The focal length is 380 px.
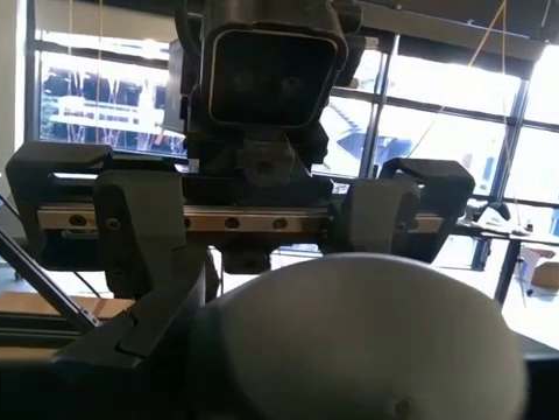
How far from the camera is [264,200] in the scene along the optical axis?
155mm

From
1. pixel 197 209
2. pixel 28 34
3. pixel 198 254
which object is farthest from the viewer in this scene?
pixel 28 34

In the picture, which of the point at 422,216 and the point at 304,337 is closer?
the point at 304,337

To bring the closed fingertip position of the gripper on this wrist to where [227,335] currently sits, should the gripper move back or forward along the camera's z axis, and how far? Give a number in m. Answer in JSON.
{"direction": "back", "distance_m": 0.044}

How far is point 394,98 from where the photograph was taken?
3616mm

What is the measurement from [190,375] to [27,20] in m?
3.66

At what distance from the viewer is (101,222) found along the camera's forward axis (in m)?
0.12

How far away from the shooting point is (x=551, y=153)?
3977 mm

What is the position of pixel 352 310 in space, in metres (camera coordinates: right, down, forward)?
(0.012, 0.017, 0.066)

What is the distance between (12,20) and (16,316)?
3.01 meters

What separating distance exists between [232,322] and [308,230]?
0.310ft

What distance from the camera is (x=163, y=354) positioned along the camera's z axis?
0.212 ft

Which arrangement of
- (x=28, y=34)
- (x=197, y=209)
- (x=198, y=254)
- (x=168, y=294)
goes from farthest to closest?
(x=28, y=34) → (x=197, y=209) → (x=198, y=254) → (x=168, y=294)

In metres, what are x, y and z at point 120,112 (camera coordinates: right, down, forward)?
(-1.353, -0.827, 3.094)

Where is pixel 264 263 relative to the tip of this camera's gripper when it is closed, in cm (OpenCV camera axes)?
(-0.9, 0.5, 5.6)

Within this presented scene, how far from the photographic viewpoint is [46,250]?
5.60 inches

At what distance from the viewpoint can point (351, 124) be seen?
141.38 inches

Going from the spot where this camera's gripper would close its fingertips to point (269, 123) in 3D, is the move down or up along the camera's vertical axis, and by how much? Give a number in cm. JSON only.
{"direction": "up", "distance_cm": 5.4}

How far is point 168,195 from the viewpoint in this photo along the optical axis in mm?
123

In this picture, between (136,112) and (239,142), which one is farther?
(136,112)

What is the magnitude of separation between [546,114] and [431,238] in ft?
15.20

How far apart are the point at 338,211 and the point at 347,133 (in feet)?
11.72

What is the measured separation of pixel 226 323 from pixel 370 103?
3.76 metres

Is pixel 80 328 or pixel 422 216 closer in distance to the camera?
pixel 422 216

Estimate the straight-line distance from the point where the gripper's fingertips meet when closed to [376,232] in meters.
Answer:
0.05

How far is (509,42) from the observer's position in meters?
3.64

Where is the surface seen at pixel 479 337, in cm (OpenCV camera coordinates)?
(3.3, 2.1, 6.4)
